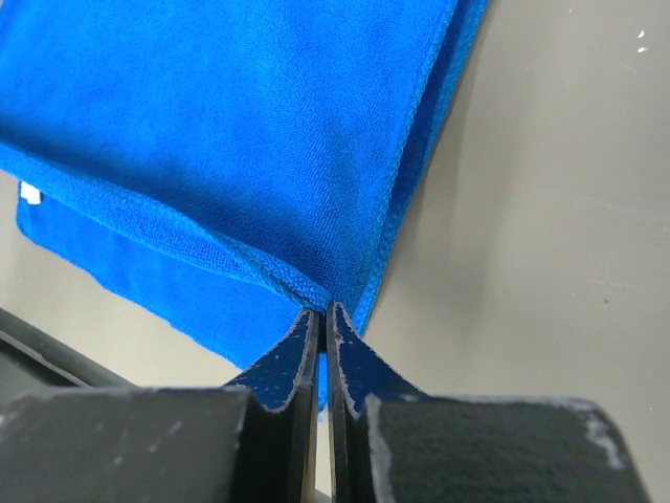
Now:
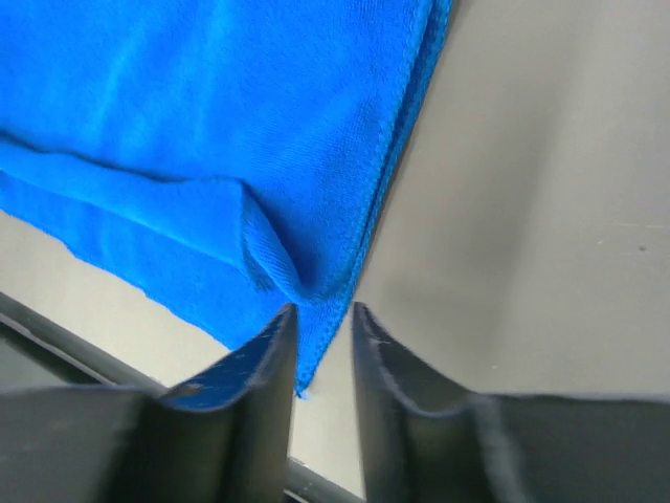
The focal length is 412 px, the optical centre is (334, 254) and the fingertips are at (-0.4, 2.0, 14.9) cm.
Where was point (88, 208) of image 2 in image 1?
[121, 241]
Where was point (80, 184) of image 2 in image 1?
[119, 215]
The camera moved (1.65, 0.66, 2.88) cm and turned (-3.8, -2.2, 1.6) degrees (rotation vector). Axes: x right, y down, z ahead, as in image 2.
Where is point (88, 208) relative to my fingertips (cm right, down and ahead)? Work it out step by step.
In image 1: (121, 241)
Lens distortion: small
With the camera's turn undone = (121, 241) rotated by (3.8, 2.2, -1.6) degrees = (139, 220)
Disparity in x = 139 - 88 = 51 px
Pixels from centre = 139 - 334 = -195 px
Depth = (focal length * move right - pixels from centre * move ahead) / disparity = (412 * 1.65 - (-195) * 2.88) / 51 = (679.8 - (-561.6)) / 51 = 1241.4 / 51 = 24.3 cm
Right of the camera: about -14.7 cm
Down from the camera: about -2.8 cm
From the fingertips = (right, down, depth) - fingertips = (-14.7, -2.8, 24.3) - (-0.4, 2.0, 14.9) = (-14.3, -4.8, 9.4) cm
Between the fingers? no
